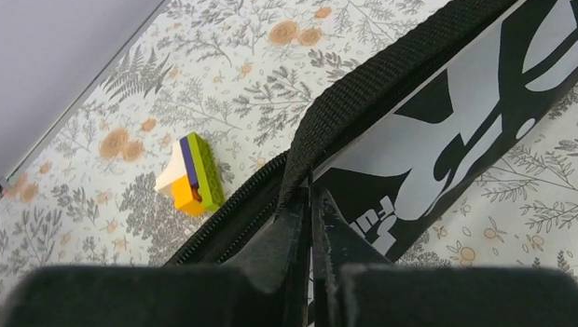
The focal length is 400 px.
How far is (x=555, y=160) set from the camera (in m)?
0.315

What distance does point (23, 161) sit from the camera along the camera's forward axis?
63.5 cm

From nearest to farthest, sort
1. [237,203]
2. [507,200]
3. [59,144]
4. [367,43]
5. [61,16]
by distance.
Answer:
[237,203], [507,200], [367,43], [59,144], [61,16]

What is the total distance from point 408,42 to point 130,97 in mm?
512

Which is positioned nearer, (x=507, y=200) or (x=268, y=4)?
(x=507, y=200)

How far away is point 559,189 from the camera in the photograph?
1.000 ft

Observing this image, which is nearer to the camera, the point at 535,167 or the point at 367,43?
the point at 535,167

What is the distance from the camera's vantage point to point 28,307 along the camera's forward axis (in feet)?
0.112

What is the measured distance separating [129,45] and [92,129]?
0.155 m

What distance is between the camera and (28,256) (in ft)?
1.683

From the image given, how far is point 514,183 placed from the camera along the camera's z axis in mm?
320

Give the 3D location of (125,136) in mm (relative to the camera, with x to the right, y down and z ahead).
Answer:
(-213, -36, 539)

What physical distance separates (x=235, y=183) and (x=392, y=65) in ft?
1.059

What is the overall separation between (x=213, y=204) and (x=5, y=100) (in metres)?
0.453

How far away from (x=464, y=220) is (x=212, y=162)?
0.869ft

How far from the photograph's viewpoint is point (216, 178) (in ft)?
1.437

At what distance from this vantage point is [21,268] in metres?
0.508

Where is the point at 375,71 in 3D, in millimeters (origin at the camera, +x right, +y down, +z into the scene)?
(28, -30, 129)

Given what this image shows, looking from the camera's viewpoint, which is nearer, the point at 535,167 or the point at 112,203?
the point at 535,167

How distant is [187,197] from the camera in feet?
1.346

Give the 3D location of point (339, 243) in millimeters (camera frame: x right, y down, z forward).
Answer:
(12, 18, 91)

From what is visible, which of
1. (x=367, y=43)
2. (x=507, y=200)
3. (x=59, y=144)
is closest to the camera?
(x=507, y=200)

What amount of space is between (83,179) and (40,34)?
0.866 ft
